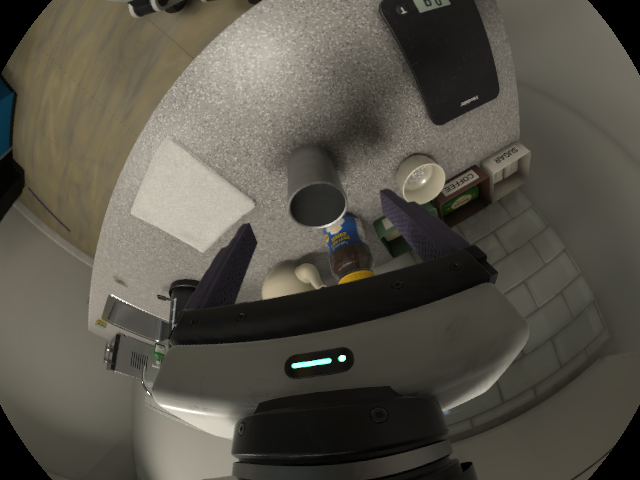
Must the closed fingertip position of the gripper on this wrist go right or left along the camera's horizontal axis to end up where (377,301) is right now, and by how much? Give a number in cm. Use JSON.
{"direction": "right", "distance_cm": 2.2}

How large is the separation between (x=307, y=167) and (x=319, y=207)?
0.070m

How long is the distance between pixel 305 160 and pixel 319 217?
80mm

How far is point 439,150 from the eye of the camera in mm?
340

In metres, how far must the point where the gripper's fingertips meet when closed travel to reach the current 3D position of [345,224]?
0.195

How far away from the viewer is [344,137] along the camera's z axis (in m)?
0.310

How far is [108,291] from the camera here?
21.06 inches

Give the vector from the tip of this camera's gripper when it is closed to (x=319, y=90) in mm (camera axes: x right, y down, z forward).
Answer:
(3, -183, 42)

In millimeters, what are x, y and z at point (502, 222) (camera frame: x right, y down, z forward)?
(476, -46, 424)

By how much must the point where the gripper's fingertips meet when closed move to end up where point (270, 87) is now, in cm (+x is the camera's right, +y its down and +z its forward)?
(-6.3, -18.3, 2.9)

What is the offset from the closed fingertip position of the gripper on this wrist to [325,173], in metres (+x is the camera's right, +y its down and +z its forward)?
(0.010, -0.057, 0.043)

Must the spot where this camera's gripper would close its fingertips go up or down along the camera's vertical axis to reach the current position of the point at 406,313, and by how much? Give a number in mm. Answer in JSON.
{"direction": "down", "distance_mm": 44}

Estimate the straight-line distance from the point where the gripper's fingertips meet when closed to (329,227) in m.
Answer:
0.203

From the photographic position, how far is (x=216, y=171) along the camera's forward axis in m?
0.318

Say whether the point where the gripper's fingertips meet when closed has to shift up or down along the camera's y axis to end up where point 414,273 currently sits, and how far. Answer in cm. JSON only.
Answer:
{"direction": "down", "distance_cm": 3.5}

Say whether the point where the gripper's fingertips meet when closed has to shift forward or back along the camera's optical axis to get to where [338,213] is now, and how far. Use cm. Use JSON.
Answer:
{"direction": "forward", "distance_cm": 7.6}

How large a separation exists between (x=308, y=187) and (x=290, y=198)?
0.350ft

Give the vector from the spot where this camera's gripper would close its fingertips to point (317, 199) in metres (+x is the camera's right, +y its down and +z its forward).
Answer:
(0.000, -0.039, 0.116)

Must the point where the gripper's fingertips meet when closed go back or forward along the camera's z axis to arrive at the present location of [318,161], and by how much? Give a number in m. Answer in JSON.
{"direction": "forward", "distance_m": 0.062}

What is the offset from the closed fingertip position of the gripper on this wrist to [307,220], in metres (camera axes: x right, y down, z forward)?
(-0.013, -0.004, 0.084)
